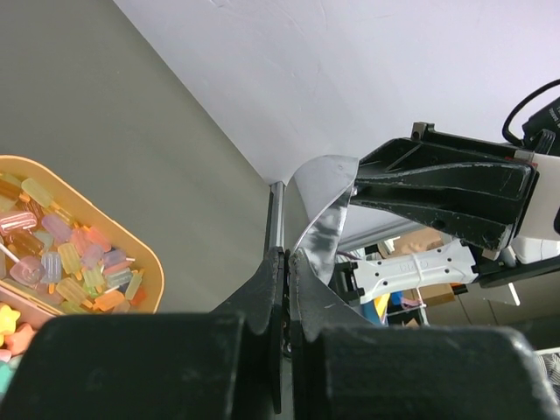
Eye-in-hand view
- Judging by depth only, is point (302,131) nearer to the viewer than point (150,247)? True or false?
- False.
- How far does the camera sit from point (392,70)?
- Roughly 0.640 m.
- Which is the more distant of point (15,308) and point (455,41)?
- Point (455,41).
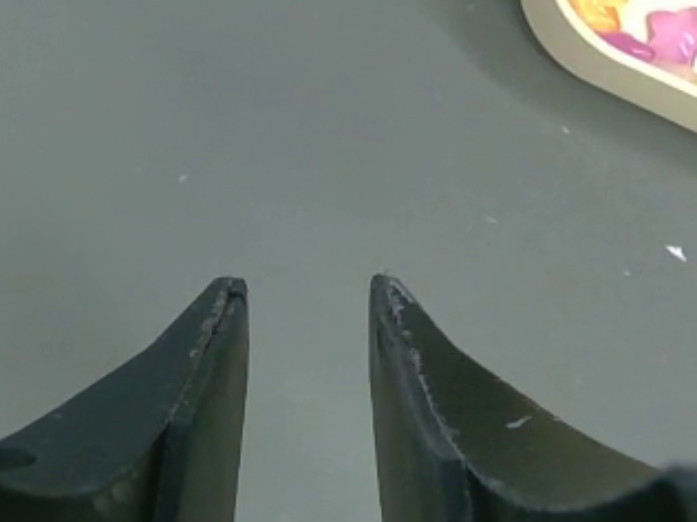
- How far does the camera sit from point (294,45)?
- Roughly 0.272 m.
